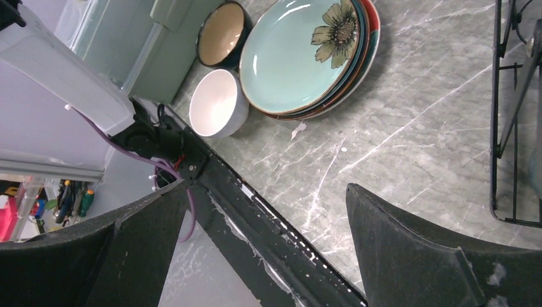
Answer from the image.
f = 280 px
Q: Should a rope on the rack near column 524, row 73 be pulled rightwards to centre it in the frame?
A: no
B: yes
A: A
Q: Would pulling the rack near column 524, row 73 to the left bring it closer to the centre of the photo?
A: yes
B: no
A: A
